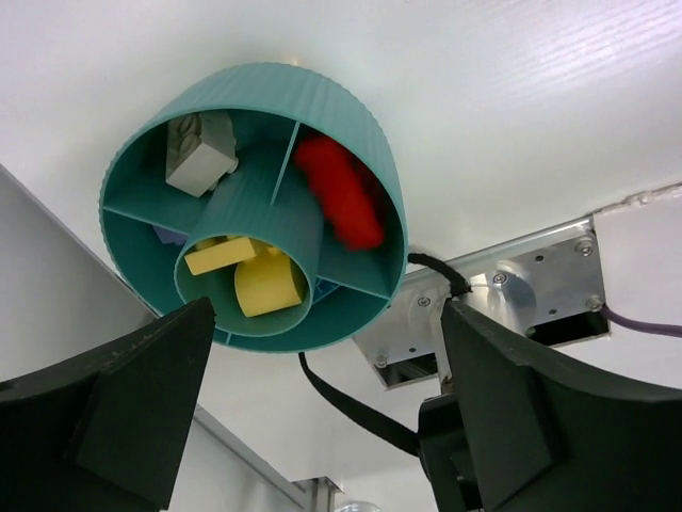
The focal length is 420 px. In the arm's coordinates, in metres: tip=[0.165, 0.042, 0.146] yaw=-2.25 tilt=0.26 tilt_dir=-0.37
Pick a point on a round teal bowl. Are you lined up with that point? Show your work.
Round teal bowl: at (275, 104)
Going straight down, the gripper lands at: (342, 207)
Gap right in the picture ≈ -0.024 m
Gap up in the picture ≈ 0.055 m
Picture right, in the arm's axes = (cos(yaw), sin(yaw)) = (cos(-2.25), sin(-2.25)) = (-0.628, -0.778)
Picture up, in the arm's axes = (-sin(yaw), cos(yaw)) = (0.778, -0.628)
Move = gap right × picture right + gap up × picture up = -0.024 × (-0.628, -0.778) + 0.055 × (0.778, -0.628) = (0.058, -0.016) m
Target = tip + move = (0.165, 0.042) + (0.058, -0.016) = (0.223, 0.026) m
Length of the move = √(0.058² + (-0.016)²) = 0.060 m
Lined up (within 0.02 m)? 0.060 ≥ 0.02, so no
